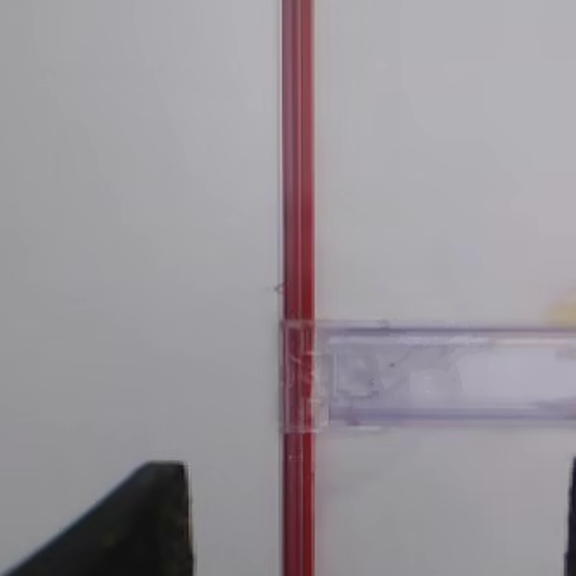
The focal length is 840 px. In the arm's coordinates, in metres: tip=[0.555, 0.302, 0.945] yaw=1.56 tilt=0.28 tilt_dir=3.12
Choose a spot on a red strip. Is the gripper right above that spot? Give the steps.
Red strip: at (293, 507)
Going straight down, the gripper lands at: (370, 356)
Gap right in the image ≈ -0.028 m
Gap up in the image ≈ -0.053 m
Image right, in the arm's axes = (cos(yaw), sin(yaw)) = (cos(1.56), sin(1.56)) = (0.011, 1.000)
Image up, in the arm's axes = (-sin(yaw), cos(yaw)) = (-1.000, 0.011)
Move = gap right * image right + gap up * image up = -0.028 * (0.011, 1.000) + (-0.053) * (-1.000, 0.011) = (0.053, -0.029) m
Goal = tip + move = (0.555, 0.302) + (0.053, -0.029) = (0.608, 0.273) m
Length of the move = sqrt(0.053^2 + (-0.029)^2) = 0.060 m
Lined up (within 0.02 m)? 0.060 >= 0.02, so no
